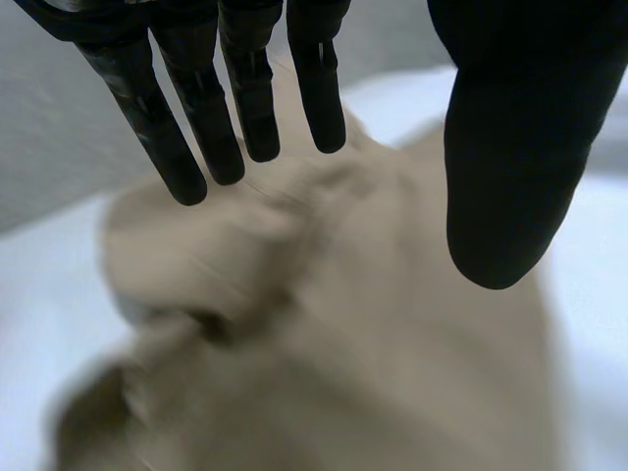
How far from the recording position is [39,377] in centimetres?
30.4

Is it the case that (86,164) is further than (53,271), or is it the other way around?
(86,164)

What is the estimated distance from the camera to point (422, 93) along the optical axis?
72.1 cm

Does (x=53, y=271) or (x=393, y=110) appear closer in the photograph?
(x=53, y=271)

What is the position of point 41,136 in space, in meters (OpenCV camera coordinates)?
(-0.445, -0.166, 0.621)

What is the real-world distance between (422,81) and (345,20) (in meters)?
0.251

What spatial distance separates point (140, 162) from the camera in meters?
0.722

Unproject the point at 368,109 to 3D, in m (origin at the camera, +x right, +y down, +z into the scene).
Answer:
(0.101, -0.244, 0.726)

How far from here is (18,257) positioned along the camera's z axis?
523 mm

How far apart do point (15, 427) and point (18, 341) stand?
0.094 m

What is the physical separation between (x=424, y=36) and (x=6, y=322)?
1.114 m

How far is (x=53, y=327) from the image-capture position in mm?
352

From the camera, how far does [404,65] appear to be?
1042 millimetres

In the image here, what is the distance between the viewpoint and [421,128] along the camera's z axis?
1.831 feet

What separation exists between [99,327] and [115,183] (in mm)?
438

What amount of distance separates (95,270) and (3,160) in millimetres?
339

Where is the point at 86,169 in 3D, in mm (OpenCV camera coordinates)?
(-401, -122, 673)

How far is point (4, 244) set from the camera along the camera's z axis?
1.937 ft

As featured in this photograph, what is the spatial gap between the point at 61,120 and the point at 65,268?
0.319m

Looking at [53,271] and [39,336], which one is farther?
[53,271]

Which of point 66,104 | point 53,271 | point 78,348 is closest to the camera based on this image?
point 78,348

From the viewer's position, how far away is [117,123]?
68.0 cm

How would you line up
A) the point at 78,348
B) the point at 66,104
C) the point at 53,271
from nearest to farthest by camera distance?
the point at 78,348 → the point at 53,271 → the point at 66,104
